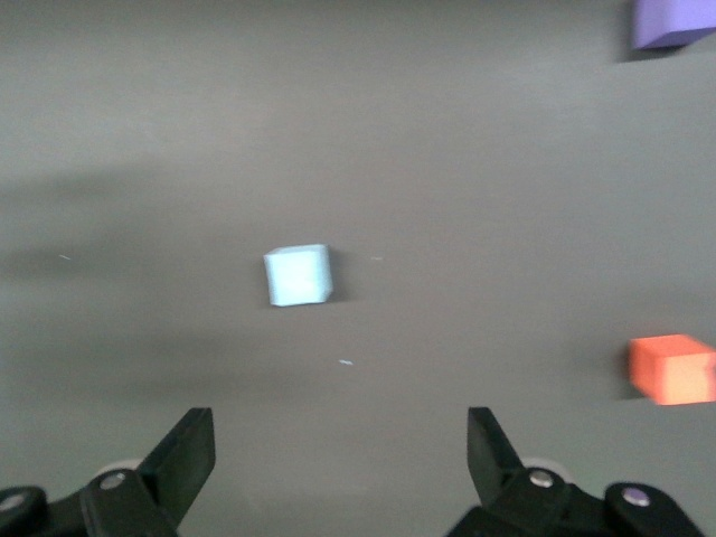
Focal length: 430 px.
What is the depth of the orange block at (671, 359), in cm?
55.5
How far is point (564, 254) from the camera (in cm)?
54.8
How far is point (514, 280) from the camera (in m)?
0.558
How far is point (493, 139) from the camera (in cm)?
52.6
